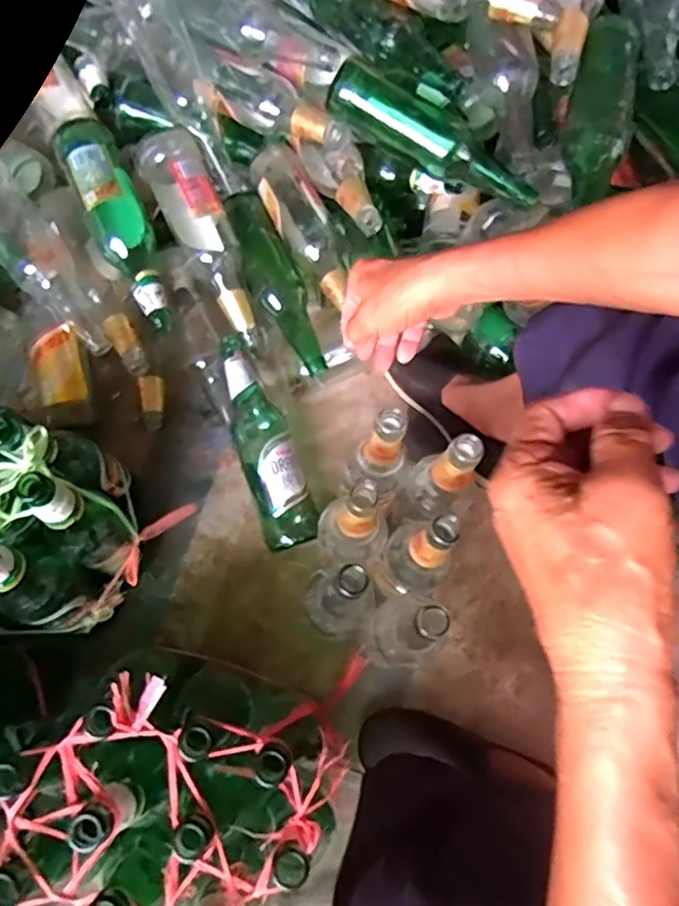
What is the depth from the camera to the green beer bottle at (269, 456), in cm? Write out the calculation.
Edges: (228, 336), (298, 545)
True size parallel to the image plane: about 26.2 cm
Apparent size = sqrt((298 - 228)^2 + (545 - 336)^2) = 220 px
Focal length: about 610 px
Distance from the camera = focal length * true size / apparent size = 610 * 26.2 / 220 = 72.6 cm
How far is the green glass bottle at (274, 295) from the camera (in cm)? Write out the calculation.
Edges: (232, 195), (321, 374)
True size parallel to the image plane: about 24.8 cm
Apparent size = sqrt((321 - 232)^2 + (374 - 195)^2) = 200 px
Distance from the camera = focal length * true size / apparent size = 610 * 24.8 / 200 = 75.6 cm
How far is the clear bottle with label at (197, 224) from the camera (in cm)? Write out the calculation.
Edges: (153, 133), (259, 346)
True size parallel to the image plane: about 29.1 cm
Apparent size = sqrt((259 - 153)^2 + (346 - 133)^2) = 238 px
Distance from the camera = focal length * true size / apparent size = 610 * 29.1 / 238 = 74.6 cm
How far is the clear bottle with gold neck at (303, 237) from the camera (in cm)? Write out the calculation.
Edges: (260, 150), (343, 301)
True size parallel to the image plane: about 22.1 cm
Apparent size = sqrt((343 - 260)^2 + (301 - 150)^2) = 172 px
Distance from the camera = focal length * true size / apparent size = 610 * 22.1 / 172 = 78.4 cm
